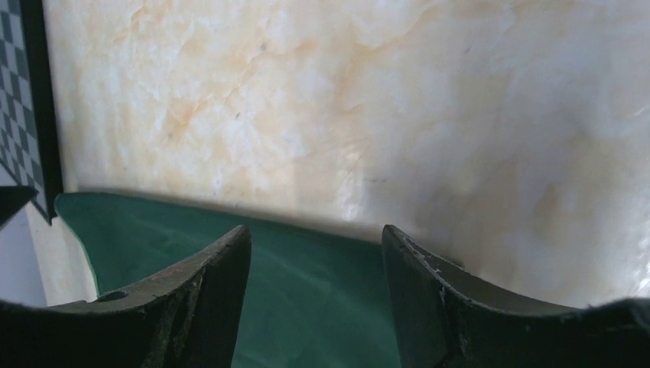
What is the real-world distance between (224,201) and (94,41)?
0.225m

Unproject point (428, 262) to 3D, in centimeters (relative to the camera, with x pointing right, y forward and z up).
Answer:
(3.1, 9.9, -2.3)

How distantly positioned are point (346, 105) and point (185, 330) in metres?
0.123

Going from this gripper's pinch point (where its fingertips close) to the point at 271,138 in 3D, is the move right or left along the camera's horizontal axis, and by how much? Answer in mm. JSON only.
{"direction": "left", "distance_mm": 28}

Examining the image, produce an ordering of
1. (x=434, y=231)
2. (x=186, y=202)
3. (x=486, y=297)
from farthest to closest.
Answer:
(x=186, y=202)
(x=434, y=231)
(x=486, y=297)

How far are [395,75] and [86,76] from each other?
351 mm

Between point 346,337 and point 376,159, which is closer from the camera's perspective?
point 376,159

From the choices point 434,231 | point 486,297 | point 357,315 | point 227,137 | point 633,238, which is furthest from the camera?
point 227,137

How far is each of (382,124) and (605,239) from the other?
9.5 cm

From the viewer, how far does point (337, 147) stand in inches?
6.82

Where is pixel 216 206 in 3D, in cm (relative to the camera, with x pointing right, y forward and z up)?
(-8.2, 24.8, -1.5)

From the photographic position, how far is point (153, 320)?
0.063 metres

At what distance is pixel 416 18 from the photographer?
0.137 metres

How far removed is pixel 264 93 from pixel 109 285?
1.071ft

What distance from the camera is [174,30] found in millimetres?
237

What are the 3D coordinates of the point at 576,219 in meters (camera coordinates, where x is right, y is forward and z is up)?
(0.090, 0.118, -0.012)

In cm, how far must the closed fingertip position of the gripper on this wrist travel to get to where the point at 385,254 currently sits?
3.2

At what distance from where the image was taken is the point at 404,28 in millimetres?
141

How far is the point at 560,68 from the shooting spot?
112 mm

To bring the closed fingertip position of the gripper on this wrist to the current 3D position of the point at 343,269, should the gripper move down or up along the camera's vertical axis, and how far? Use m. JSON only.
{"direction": "down", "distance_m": 0.024}

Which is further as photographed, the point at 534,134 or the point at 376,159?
the point at 376,159

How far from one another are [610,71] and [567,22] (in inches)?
0.83

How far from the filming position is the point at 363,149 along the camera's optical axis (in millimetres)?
164

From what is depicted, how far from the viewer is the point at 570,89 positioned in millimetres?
112

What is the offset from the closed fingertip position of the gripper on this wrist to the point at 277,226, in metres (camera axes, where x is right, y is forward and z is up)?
(-0.026, 0.059, -0.005)

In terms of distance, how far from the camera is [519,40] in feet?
0.385

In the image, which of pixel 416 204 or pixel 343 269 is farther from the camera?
pixel 343 269
